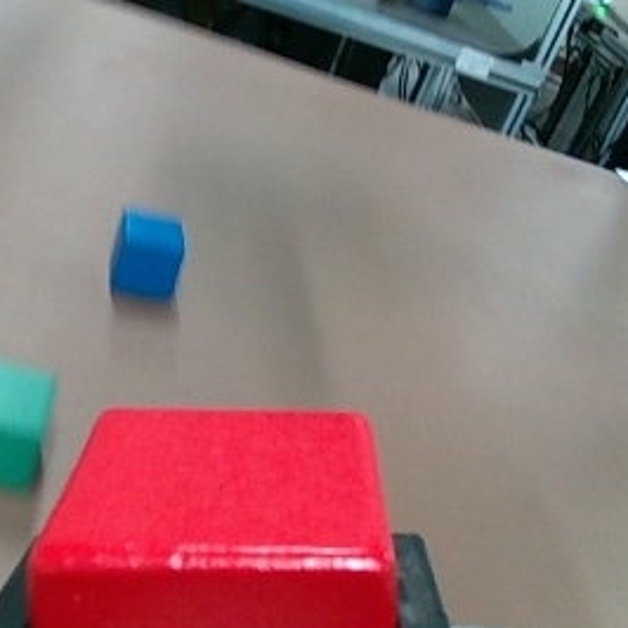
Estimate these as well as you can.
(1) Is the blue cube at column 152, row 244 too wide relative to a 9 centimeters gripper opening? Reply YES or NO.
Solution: NO
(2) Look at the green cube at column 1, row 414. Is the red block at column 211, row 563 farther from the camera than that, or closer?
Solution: Closer
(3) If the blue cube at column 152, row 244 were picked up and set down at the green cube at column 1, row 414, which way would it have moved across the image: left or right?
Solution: Left
